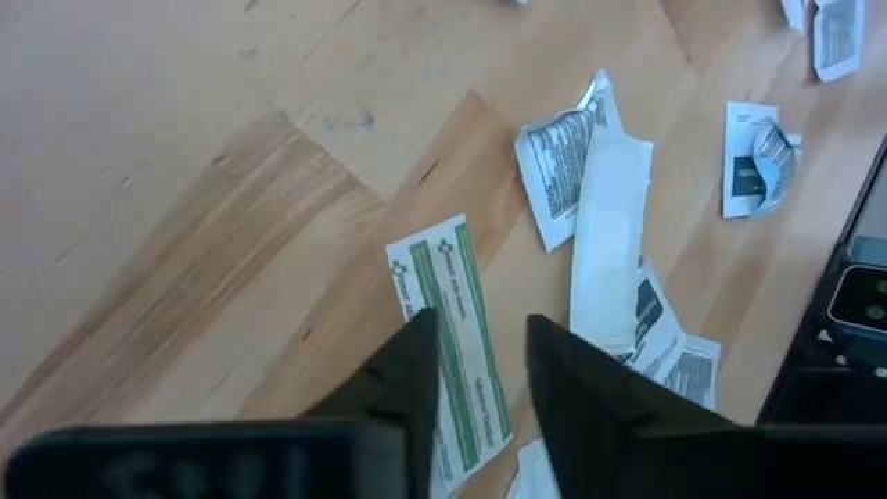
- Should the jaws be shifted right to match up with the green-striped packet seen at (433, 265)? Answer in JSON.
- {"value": false}
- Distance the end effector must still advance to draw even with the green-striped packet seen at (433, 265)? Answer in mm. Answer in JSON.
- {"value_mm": 39}
